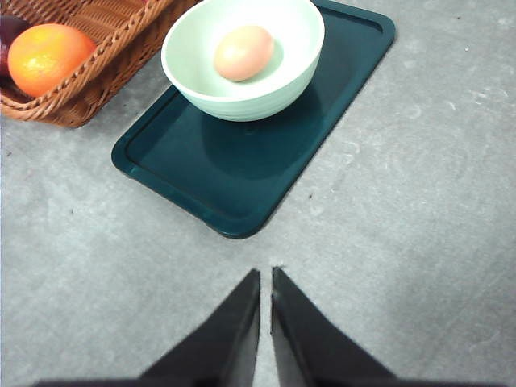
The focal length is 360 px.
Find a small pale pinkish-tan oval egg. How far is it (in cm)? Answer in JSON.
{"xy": [243, 52], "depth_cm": 32.1}
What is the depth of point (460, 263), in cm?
24.8
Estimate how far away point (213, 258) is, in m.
0.28
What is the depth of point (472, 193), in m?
0.27
